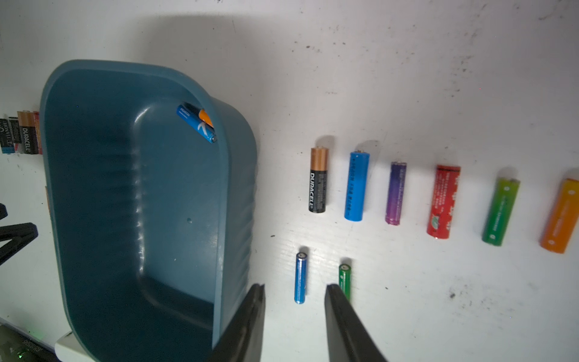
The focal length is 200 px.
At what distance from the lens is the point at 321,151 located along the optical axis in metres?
0.153

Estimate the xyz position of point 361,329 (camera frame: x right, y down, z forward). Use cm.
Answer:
(2.4, 4.6, 6.7)

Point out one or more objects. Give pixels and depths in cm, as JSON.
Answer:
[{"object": "thin blue battery", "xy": [299, 277], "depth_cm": 17.9}, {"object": "green battery", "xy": [345, 279], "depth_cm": 16.9}]

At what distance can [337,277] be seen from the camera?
17.9 cm

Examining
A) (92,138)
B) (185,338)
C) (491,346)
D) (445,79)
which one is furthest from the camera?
(185,338)

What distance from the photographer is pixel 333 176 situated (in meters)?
0.164

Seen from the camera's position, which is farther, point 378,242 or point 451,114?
point 378,242

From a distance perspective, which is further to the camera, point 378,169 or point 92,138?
point 92,138

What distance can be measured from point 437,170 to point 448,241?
5.2 centimetres

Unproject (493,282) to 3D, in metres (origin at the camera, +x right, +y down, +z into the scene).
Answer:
(0.148, 0.069, 0.147)

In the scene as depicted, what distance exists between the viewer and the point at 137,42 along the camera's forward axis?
0.625 ft

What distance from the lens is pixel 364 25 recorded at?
14.1 centimetres

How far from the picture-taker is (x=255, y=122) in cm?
17.4

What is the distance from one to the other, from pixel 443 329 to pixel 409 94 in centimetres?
17.3

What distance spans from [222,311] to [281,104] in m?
0.150

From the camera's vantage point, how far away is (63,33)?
0.211m

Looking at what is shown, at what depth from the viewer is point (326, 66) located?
0.152 m

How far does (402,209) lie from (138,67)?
0.197 meters
